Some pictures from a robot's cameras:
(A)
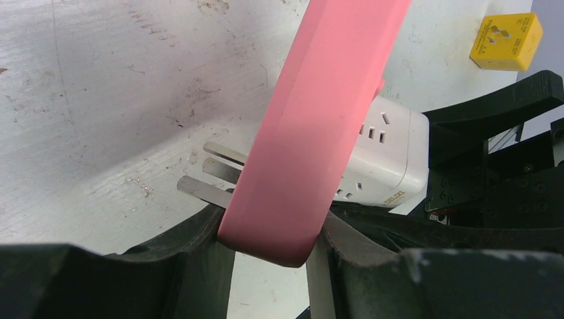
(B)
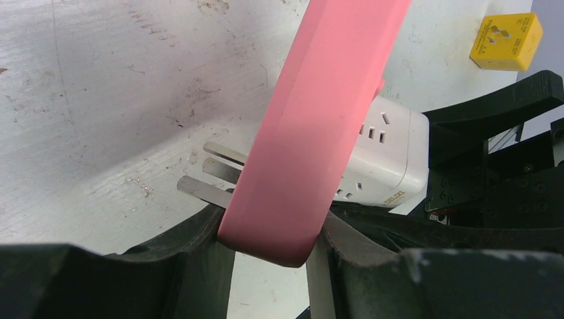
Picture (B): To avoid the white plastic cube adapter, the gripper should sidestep left.
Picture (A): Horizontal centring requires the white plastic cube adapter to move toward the left.
